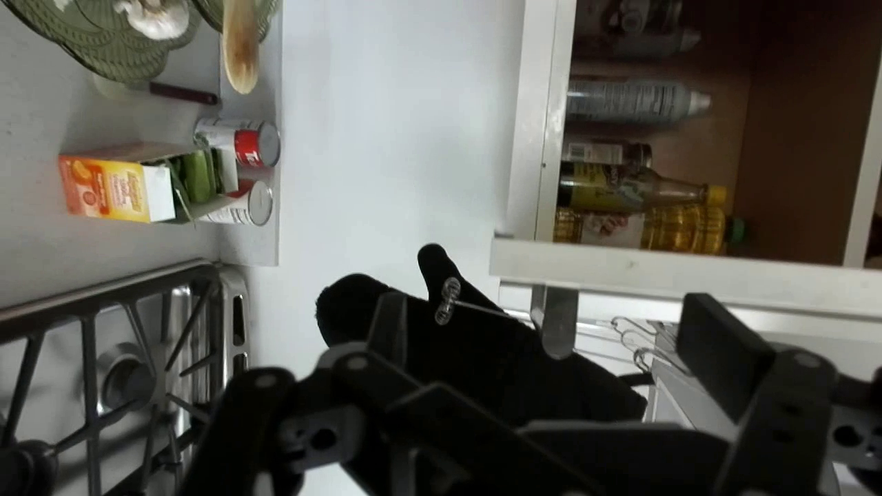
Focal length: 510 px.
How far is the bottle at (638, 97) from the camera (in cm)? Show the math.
Physical size ≈ 5.2 cm
Edge pixels: (638, 122), (639, 80)
Apparent size = √((639 − 638)² + (122 − 80)²) = 42 px
Distance from the camera = focal length × physical size ÷ apparent size = 510 × 5.2 ÷ 42 = 63.1 cm
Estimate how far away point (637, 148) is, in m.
0.71
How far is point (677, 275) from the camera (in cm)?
22.9
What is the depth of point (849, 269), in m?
0.22
